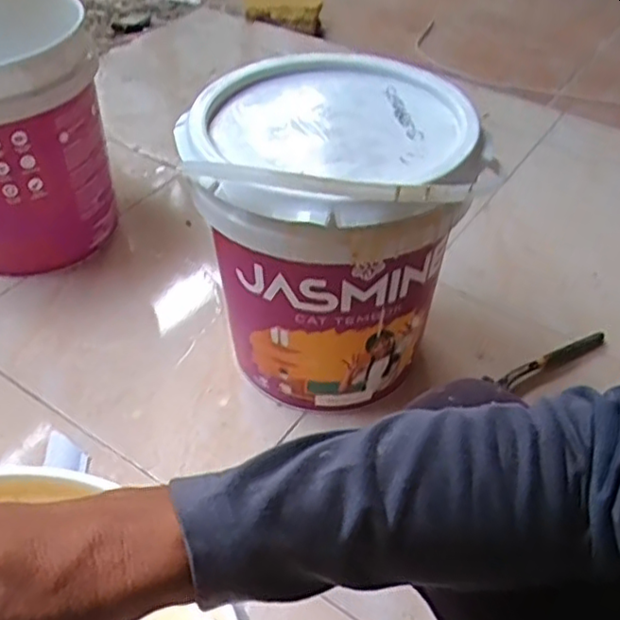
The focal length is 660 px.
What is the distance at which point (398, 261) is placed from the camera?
649 millimetres

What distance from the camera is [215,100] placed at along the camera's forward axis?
71.3cm

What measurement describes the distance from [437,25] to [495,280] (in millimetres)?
1211

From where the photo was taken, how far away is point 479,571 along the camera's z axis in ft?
0.995

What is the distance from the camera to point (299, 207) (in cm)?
59.2

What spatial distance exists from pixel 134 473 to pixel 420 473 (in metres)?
0.563

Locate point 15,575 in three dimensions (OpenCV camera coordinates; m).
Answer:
(-0.092, 0.083, 0.206)

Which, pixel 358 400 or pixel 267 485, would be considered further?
pixel 358 400

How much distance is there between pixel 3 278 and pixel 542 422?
0.915 metres

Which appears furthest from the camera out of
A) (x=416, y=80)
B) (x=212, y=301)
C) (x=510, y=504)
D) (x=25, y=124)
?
(x=212, y=301)

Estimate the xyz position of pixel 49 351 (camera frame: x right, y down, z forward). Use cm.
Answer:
(-35.6, 5.6, 90.6)

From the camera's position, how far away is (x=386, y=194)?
0.541 metres

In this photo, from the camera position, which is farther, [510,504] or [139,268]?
[139,268]

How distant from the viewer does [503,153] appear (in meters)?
1.506

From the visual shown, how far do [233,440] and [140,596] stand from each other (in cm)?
58.6

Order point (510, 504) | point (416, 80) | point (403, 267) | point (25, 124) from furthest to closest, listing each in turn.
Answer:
1. point (25, 124)
2. point (416, 80)
3. point (403, 267)
4. point (510, 504)

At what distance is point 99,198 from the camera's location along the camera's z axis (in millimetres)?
1022

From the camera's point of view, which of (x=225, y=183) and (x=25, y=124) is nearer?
(x=225, y=183)

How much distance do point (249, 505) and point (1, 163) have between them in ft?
2.595

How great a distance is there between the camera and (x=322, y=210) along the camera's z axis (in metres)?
0.581

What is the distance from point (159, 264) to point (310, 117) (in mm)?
443

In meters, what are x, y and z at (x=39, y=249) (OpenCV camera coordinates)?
(-0.403, -0.089, 0.985)

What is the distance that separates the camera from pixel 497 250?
1.067 meters
